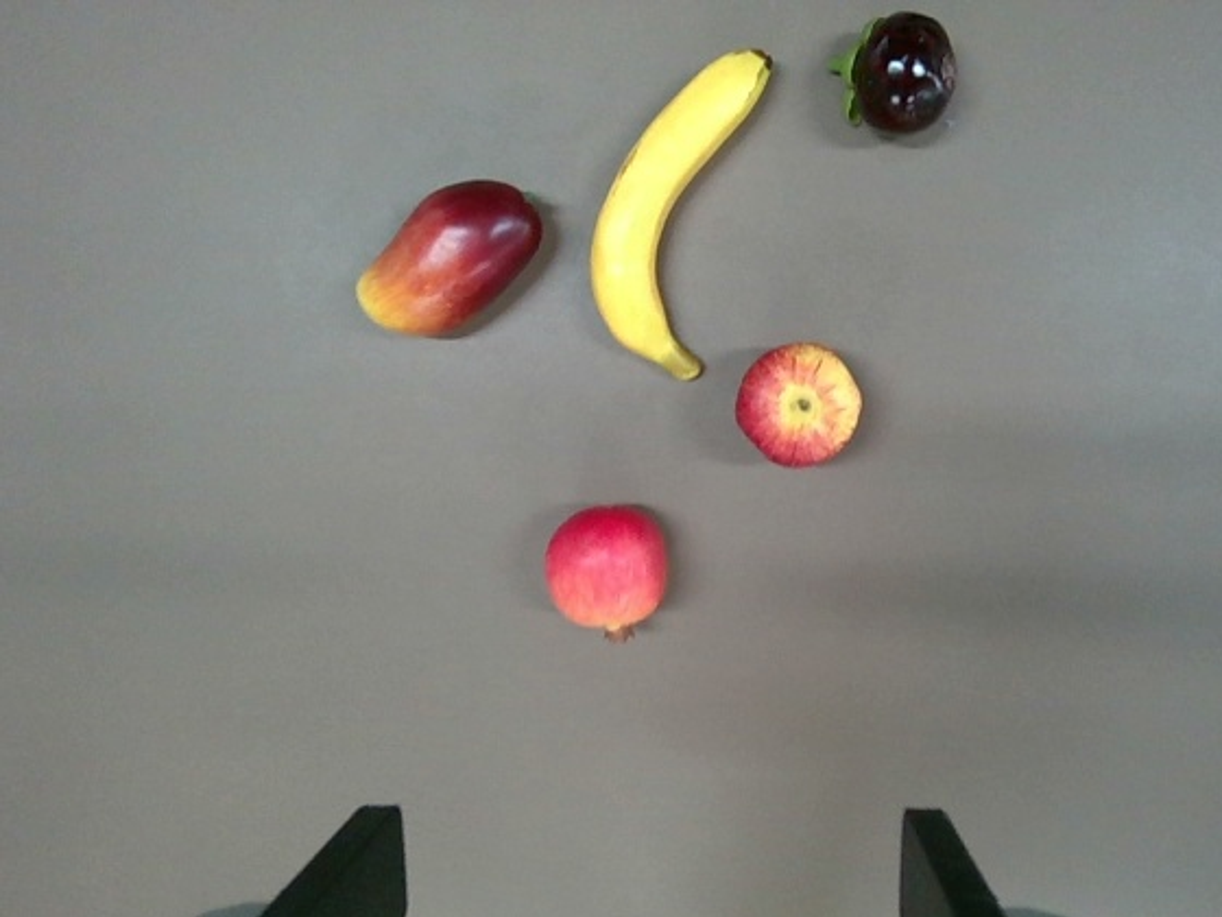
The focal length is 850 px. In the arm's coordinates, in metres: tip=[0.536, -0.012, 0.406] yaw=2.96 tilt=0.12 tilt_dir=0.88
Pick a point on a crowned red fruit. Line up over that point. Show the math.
Crowned red fruit: pixel (603, 562)
Where the gripper would land: (724, 509)
Gap right in the image ≈ -0.072 m
Gap up in the image ≈ -0.020 m
Image right, in the arm's axes = (cos(yaw), sin(yaw)) = (cos(2.96), sin(2.96)) = (-0.984, 0.181)
Image up, in the arm's axes = (-sin(yaw), cos(yaw)) = (-0.181, -0.984)
Move = gap right × image right + gap up × image up = -0.072 × (-0.984, 0.181) + (-0.020) × (-0.181, -0.984) = (0.074, 0.007) m
New position = tip + move = (0.536, -0.012) + (0.074, 0.007) = (0.610, -0.005) m
Length of the move = √(0.074² + 0.007²) = 0.074 m
Lined up before moving (within 0.02 m)? 0.074 ≥ 0.02, so no
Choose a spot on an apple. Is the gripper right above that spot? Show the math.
Apple: pixel (797, 398)
Where the gripper would land: (724, 509)
Gap right in the image ≈ 0.046 m
Gap up in the image ≈ 0.076 m
Image right, in the arm's axes = (cos(yaw), sin(yaw)) = (cos(2.96), sin(2.96)) = (-0.984, 0.181)
Image up, in the arm's axes = (-sin(yaw), cos(yaw)) = (-0.181, -0.984)
Move = gap right × image right + gap up × image up = 0.046 × (-0.984, 0.181) + 0.076 × (-0.181, -0.984) = (-0.059, -0.066) m
New position = tip + move = (0.536, -0.012) + (-0.059, -0.066) = (0.477, -0.078) m
Length of the move = √((-0.059)² + (-0.066)²) = 0.089 m
Lined up (within 0.02 m)? 0.089 ≥ 0.02, so no
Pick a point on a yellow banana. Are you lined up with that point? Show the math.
Yellow banana: pixel (690, 129)
Where the gripper would land: (724, 509)
Gap right in the image ≈ -0.013 m
Gap up in the image ≈ 0.228 m
Image right, in the arm's axes = (cos(yaw), sin(yaw)) = (cos(2.96), sin(2.96)) = (-0.984, 0.181)
Image up, in the arm's axes = (-sin(yaw), cos(yaw)) = (-0.181, -0.984)
Move = gap right × image right + gap up × image up = -0.013 × (-0.984, 0.181) + 0.228 × (-0.181, -0.984) = (-0.028, -0.227) m
New position = tip + move = (0.536, -0.012) + (-0.028, -0.227) = (0.508, -0.239) m
Length of the move = √((-0.028)² + (-0.227)²) = 0.229 m
Lined up (within 0.02 m)? 0.229 ≥ 0.02, so no
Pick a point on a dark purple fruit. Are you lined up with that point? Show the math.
Dark purple fruit: pixel (900, 70)
Where the gripper would land: (724, 509)
Gap right in the image ≈ 0.102 m
Gap up in the image ≈ 0.251 m
Image right, in the arm's axes = (cos(yaw), sin(yaw)) = (cos(2.96), sin(2.96)) = (-0.984, 0.181)
Image up, in the arm's axes = (-sin(yaw), cos(yaw)) = (-0.181, -0.984)
Move = gap right × image right + gap up × image up = 0.102 × (-0.984, 0.181) + 0.251 × (-0.181, -0.984) = (-0.146, -0.229) m
New position = tip + move = (0.536, -0.012) + (-0.146, -0.229) = (0.390, -0.241) m
Length of the move = √((-0.146)² + (-0.229)²) = 0.272 m
Lined up (within 0.02 m)? 0.272 ≥ 0.02, so no
